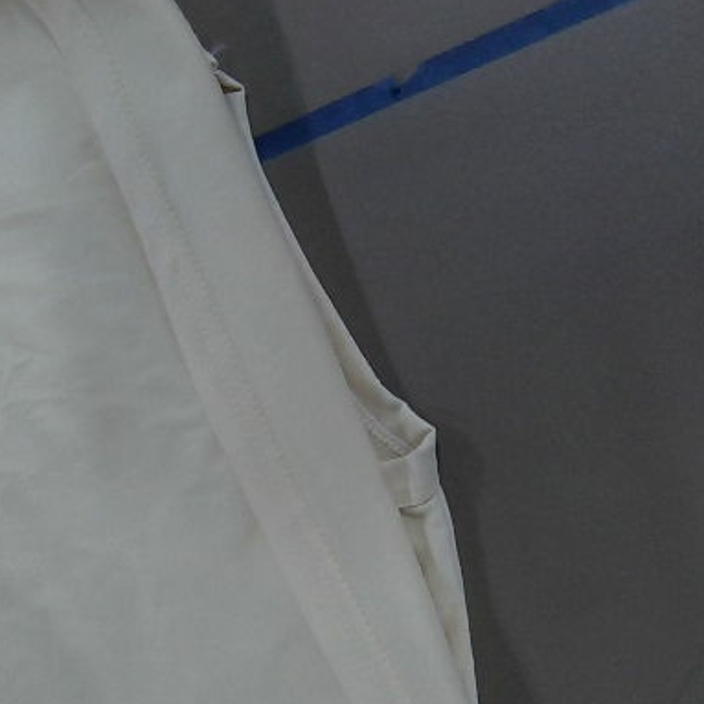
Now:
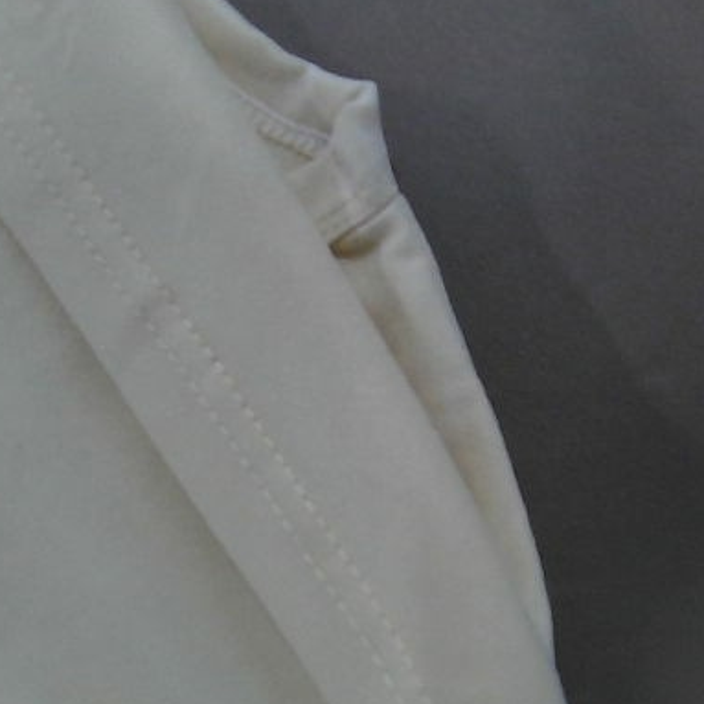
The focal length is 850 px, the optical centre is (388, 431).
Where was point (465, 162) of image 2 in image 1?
[531, 578]
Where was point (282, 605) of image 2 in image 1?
out of view
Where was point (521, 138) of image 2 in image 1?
[564, 573]
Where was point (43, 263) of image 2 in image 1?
[293, 578]
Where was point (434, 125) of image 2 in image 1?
[518, 553]
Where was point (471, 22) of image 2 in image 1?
[549, 505]
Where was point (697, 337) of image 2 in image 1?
out of view
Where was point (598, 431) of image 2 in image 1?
out of view
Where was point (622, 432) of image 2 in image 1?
out of view
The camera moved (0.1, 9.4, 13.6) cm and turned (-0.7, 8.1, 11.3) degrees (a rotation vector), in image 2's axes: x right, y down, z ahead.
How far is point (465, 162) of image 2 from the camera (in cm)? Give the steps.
In image 1: (531, 578)
Lens distortion: small
Corrected for the turn = (531, 578) rotated by (0.7, -8.1, -11.3) degrees = (435, 547)
Disparity in y = 547 - 162 = 385 px
Pixels from centre = 547 - 431 = 116 px
Depth = (focal length × move down - pixels from centre × move ahead) / disparity = (850 × 9.4 - 116 × 13.6) / 385 = (7990 - 1577.6) / 385 = 6412.4 / 385 = 16.7 cm
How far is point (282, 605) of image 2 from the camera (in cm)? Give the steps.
In image 1: out of view, so can't triangulate
Depth ≈ 17.7 cm
